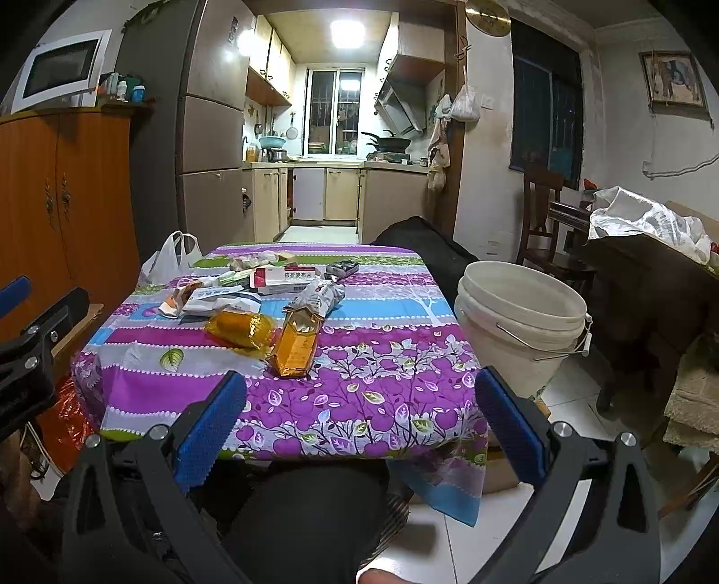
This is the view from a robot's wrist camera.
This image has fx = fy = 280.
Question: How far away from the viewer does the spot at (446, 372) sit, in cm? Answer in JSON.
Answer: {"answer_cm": 31.9}

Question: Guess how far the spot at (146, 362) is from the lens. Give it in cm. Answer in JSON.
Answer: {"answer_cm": 28.2}

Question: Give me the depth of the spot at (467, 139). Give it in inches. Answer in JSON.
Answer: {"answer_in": 54.6}

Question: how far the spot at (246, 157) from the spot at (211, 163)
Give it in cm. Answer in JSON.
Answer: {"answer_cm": 201.9}

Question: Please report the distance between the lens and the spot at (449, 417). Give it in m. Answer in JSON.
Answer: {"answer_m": 0.261}

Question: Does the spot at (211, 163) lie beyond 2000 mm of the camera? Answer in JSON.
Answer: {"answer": false}

